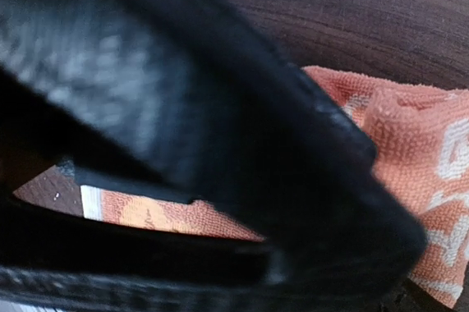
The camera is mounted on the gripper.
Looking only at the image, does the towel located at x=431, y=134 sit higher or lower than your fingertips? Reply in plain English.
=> In the image, the towel located at x=431, y=134 appears higher than the fingertips.
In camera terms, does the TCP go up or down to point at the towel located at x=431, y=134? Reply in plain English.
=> Up in the wrist-cam view.
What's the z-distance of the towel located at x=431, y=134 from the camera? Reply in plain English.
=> About 2.5 inches.
